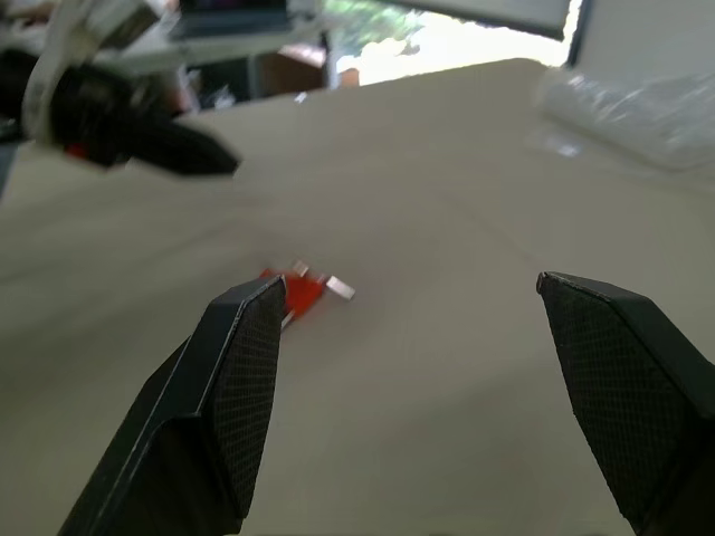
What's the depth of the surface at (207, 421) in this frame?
I'd say 5.9cm.
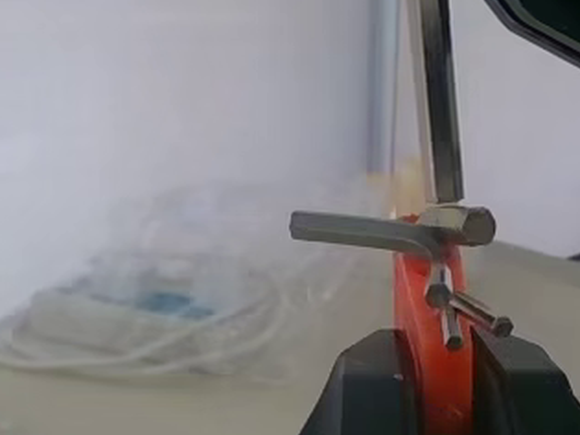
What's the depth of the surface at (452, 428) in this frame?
I'd say 8.0cm.
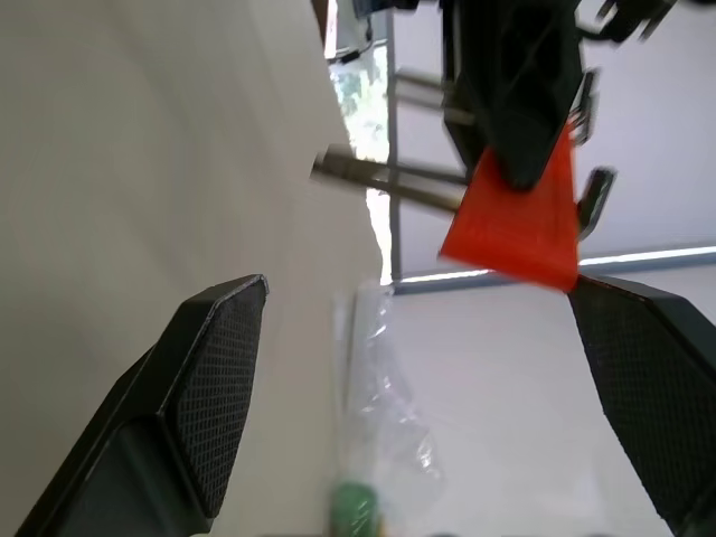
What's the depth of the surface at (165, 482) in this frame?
I'd say 6.1cm.
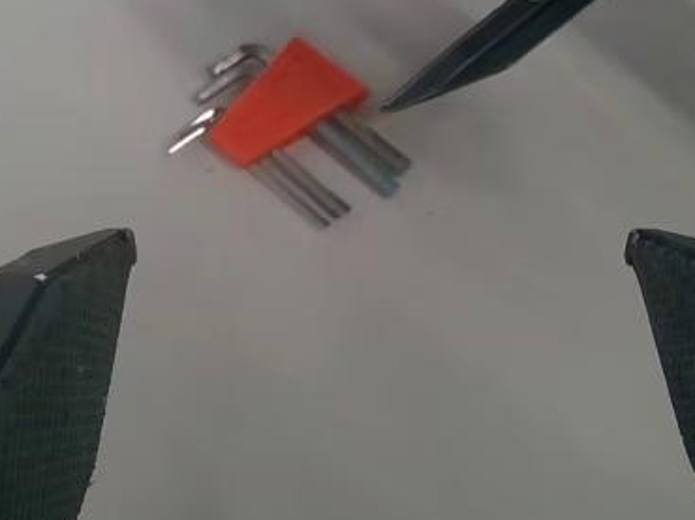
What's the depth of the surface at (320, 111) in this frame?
I'd say 22.3cm.
